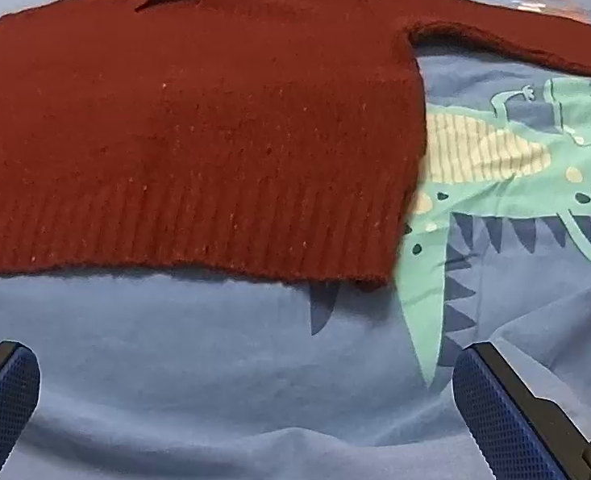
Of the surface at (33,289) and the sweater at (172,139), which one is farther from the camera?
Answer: the sweater at (172,139)
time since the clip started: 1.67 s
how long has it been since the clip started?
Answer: it's been 1.67 s since the clip started.
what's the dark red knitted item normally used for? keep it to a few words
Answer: wearing to keep warm
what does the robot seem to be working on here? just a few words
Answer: folding or handling a sweater
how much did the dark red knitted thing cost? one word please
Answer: unknown
